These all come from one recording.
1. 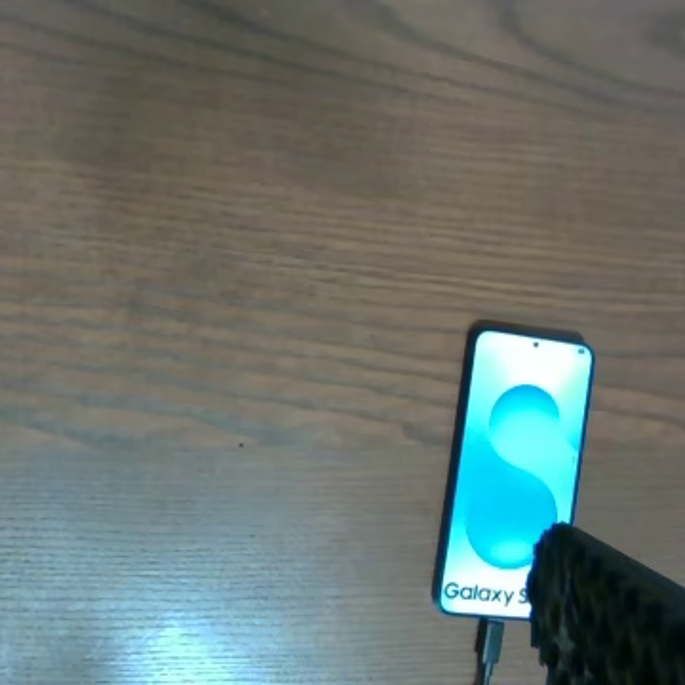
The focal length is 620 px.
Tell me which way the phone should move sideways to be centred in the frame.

Left

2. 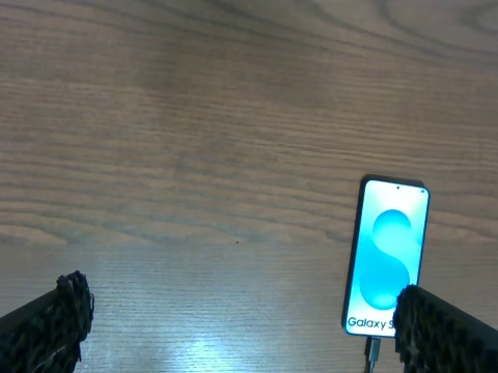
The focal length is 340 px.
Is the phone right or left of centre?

Right

